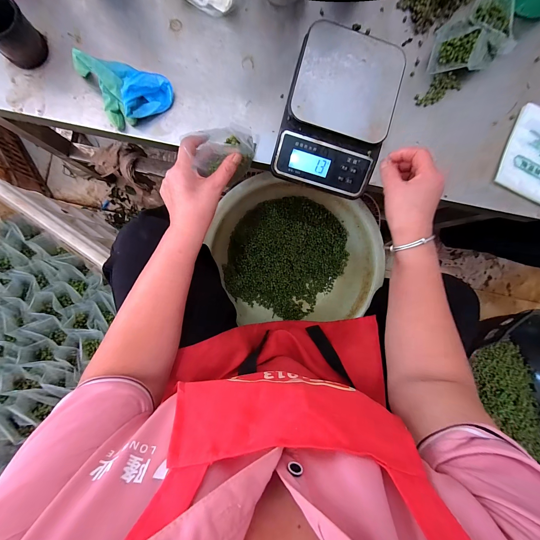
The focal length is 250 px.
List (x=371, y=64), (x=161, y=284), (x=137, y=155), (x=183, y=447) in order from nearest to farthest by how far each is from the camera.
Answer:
(x=183, y=447) < (x=161, y=284) < (x=371, y=64) < (x=137, y=155)

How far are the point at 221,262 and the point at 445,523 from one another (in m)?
0.522

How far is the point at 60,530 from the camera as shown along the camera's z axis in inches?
5.60

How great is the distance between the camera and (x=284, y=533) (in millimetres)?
163

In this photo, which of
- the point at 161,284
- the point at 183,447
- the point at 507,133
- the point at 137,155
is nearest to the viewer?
the point at 183,447

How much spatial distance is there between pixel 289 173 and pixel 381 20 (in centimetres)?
30.6

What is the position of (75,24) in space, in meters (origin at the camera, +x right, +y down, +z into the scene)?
(-0.295, -0.371, 0.370)

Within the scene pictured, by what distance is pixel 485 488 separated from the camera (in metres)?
0.173

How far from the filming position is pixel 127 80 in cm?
34.0

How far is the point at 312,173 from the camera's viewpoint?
0.382 m

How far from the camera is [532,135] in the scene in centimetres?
42.7

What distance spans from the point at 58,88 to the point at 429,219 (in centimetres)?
55.7

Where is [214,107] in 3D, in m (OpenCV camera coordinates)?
(-0.087, -0.252, 0.383)

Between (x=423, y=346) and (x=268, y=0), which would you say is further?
(x=268, y=0)

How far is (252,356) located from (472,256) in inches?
37.07

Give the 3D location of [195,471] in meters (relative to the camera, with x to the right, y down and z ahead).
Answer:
(-0.055, 0.147, 0.179)

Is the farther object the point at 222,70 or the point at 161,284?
the point at 222,70

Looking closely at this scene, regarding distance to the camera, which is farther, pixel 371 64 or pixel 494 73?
pixel 494 73

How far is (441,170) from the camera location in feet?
1.378

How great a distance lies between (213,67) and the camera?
1.269ft

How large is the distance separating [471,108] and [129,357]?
25.42 inches

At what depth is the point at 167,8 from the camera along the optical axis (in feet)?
1.256

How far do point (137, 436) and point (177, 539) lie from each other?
0.294ft
